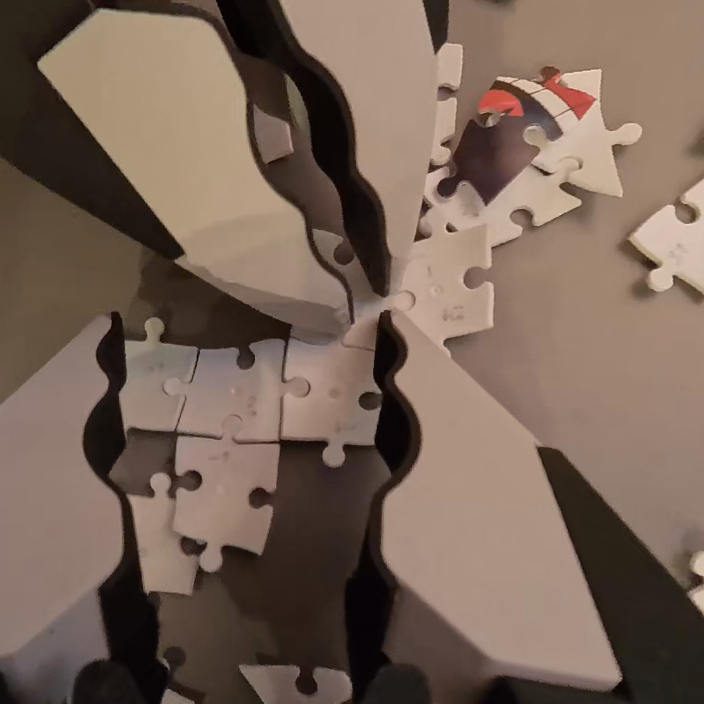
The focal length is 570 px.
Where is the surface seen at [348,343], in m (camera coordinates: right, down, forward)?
(-0.003, -0.002, 0.156)

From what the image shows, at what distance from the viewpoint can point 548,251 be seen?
16.2 cm

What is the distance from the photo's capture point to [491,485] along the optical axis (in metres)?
0.088

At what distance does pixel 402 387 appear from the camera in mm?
108

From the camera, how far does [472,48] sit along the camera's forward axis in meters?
0.175

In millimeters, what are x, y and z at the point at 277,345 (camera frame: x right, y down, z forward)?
(-22, -1, 157)

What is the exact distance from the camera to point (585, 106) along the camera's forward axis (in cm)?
16.4

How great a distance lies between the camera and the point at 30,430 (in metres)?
0.084

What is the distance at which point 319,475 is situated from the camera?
15.1cm

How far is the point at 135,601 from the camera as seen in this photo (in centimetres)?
7.0

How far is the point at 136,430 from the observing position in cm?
15.5

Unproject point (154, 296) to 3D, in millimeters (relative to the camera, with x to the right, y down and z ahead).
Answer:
(-60, -16, 162)
